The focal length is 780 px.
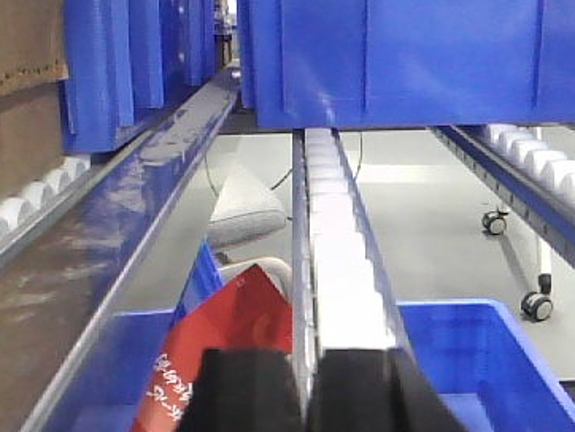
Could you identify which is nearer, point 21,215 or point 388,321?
point 388,321

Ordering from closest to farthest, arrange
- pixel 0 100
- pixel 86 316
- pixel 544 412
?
pixel 86 316 < pixel 0 100 < pixel 544 412

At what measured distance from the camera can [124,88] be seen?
22.88 inches

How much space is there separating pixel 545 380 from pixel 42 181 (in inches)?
26.94

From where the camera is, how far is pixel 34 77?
45.5 cm

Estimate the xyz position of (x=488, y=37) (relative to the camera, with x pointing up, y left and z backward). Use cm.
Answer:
(14.0, -15.7, -60.7)

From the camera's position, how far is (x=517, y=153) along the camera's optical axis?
1.815 feet

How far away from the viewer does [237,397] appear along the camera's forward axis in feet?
0.320

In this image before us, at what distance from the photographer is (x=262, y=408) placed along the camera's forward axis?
0.094 meters

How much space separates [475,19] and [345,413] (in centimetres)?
55.9

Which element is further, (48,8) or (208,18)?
(208,18)

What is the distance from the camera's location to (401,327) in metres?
0.278

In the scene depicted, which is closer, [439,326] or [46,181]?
[46,181]

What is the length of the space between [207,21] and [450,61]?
1.679 ft

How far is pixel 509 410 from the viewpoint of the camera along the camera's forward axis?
3.665ft

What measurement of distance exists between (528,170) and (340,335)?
30.2cm

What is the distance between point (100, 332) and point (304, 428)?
18.2 centimetres

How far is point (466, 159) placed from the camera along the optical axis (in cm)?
66.7

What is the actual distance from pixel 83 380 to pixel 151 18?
44.7cm

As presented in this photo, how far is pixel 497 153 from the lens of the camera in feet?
1.904

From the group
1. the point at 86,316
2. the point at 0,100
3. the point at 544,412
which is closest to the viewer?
the point at 86,316

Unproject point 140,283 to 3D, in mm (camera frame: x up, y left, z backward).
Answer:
(-28, 61, -329)

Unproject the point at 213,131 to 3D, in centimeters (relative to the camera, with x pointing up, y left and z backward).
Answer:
(7.7, 6.7, -71.1)
